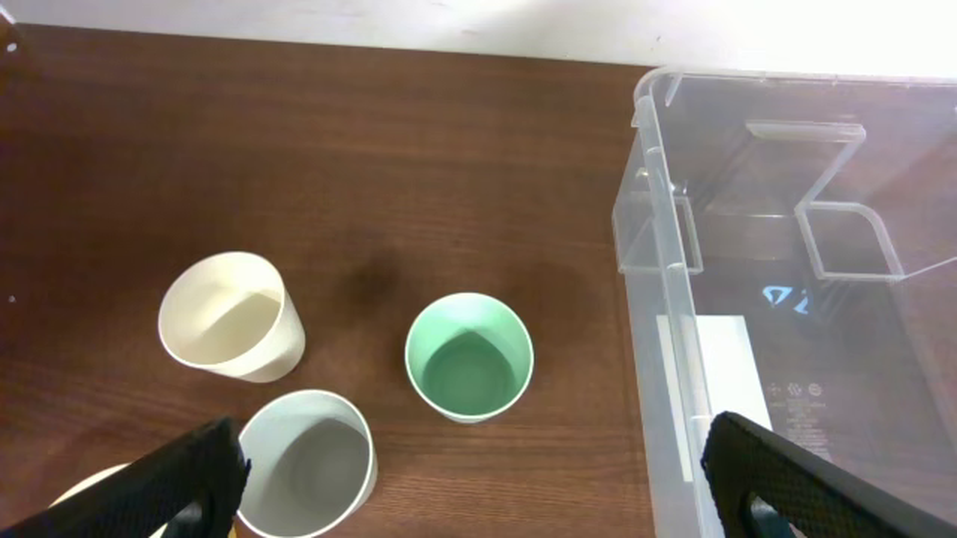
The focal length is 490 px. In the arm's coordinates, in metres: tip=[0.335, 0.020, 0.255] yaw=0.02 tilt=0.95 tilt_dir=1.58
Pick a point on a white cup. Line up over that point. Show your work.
White cup: at (307, 435)
Spot straight below the gripper: (469, 504)
Offset right in the picture ≈ -0.113 m
Offset up in the picture ≈ 0.041 m
Picture right, in the arm's axes = (cos(yaw), sin(yaw)) = (cos(0.02), sin(0.02)) = (1.000, 0.020)
Picture up, in the arm's axes = (-sin(yaw), cos(yaw)) = (-0.020, 1.000)
Move = offset right × picture right + offset up × picture up = -0.113 × (1.000, 0.020) + 0.041 × (-0.020, 1.000) = (-0.114, 0.039) m
Target = tip + move = (0.335, 0.020) + (-0.114, 0.039) = (0.221, 0.059) m
Length of the move = √((-0.114)² + 0.039²) = 0.120 m
Lined up before the move (within 0.02 m)? 0.120 ≥ 0.02, so no
